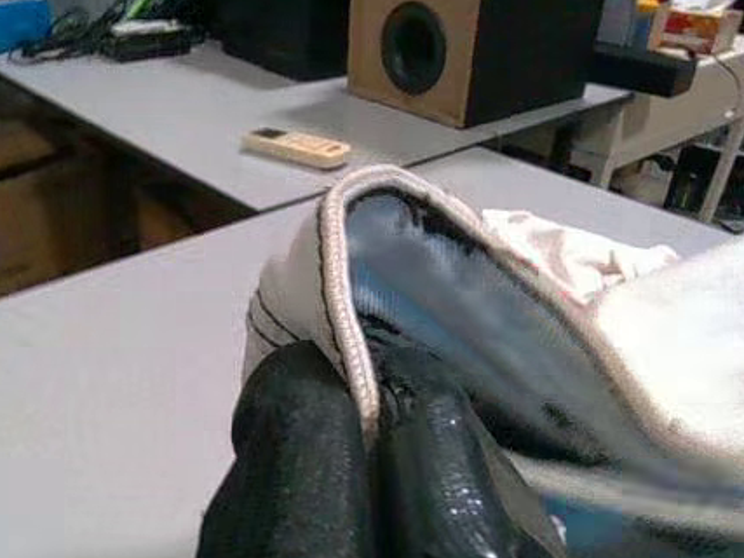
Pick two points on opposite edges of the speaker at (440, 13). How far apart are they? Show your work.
True size ≈ 31.6 cm
Opposite edges: (351, 13), (600, 13)
Apparent size = 600 − 351 = 249 px
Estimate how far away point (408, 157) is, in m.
0.78
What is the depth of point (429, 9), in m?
0.83
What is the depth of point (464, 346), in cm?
9.3
